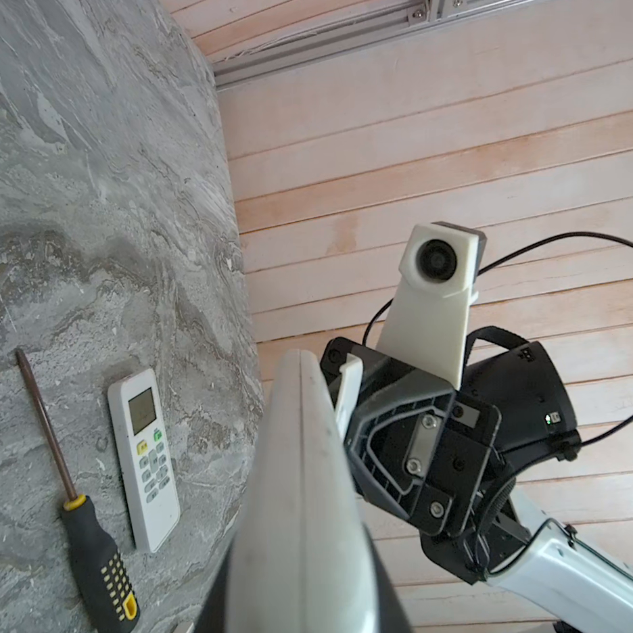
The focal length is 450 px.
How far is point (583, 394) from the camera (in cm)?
72.5
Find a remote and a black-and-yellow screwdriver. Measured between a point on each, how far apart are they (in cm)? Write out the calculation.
Remote: pixel (133, 395), depth ≈ 36.6 cm
Black-and-yellow screwdriver: pixel (102, 578), depth ≈ 29.4 cm
Difference in the image plane ≈ 9.5 cm
Depth difference = 36.6 - 29.4 = 7.2 cm
Distance = √(difference in the image plane² + depth difference²) = √(9.5² + 7.2²) = 11.9 cm
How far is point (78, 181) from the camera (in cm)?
36.4
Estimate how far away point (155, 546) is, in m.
0.365
